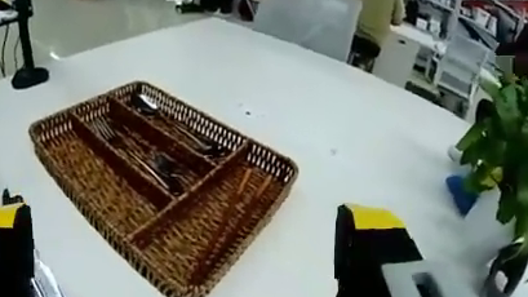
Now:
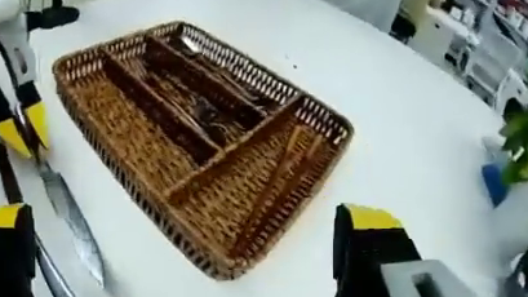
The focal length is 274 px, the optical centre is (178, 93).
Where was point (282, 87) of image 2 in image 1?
[231, 136]
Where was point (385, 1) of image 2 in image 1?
[339, 33]
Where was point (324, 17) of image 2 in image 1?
[279, 56]
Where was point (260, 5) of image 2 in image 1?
[216, 53]
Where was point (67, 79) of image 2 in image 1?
[43, 140]
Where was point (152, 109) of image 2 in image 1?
[117, 165]
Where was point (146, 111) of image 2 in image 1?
[112, 167]
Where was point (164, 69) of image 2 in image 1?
[126, 126]
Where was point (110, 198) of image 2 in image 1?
[87, 242]
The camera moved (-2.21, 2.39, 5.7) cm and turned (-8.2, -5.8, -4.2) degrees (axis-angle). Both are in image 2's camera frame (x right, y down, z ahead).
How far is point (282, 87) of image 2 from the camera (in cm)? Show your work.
Match in image 1: (231, 136)
Lens distortion: too large to triangulate
Depth ≈ 38.0 cm
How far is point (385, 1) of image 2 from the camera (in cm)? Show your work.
Match in image 1: (339, 33)
Lens distortion: too large to triangulate
Depth ≈ 76.6 cm
